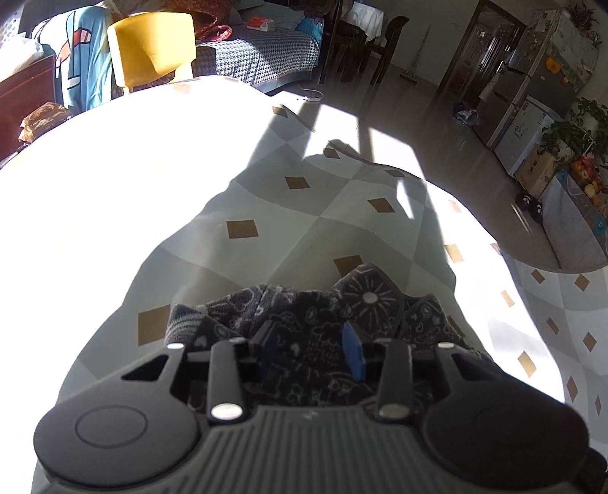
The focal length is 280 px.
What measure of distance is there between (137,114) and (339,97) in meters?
1.50

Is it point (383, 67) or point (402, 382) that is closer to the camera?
point (402, 382)

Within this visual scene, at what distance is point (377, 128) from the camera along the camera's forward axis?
4.558ft

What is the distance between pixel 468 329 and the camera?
1.117ft

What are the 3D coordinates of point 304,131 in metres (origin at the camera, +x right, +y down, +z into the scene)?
(-0.016, -0.309, 0.619)

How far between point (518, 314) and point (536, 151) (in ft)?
5.84

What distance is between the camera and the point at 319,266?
332 mm

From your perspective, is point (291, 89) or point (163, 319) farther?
point (291, 89)

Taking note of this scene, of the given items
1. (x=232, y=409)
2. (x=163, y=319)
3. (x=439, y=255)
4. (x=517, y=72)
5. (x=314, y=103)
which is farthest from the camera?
(x=517, y=72)

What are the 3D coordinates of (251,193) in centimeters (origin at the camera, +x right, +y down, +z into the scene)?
(-9.4, -11.0, 43.3)

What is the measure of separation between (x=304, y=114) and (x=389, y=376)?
1.34 meters

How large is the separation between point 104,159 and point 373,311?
1.321ft

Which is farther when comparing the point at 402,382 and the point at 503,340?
the point at 503,340

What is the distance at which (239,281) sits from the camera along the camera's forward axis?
0.30 m

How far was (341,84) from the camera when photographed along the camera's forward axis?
180.5 centimetres

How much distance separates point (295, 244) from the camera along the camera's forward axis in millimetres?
356

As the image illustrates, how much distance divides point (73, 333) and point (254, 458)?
295 mm

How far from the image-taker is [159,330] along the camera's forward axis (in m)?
0.26

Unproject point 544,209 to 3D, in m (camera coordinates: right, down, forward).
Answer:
(1.503, -0.343, 1.351)

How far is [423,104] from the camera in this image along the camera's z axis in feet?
7.54

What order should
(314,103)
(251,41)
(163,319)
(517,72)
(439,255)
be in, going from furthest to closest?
(517,72) → (314,103) → (251,41) → (439,255) → (163,319)

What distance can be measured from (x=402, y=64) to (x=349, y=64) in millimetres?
2087

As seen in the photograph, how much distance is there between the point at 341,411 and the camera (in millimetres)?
60
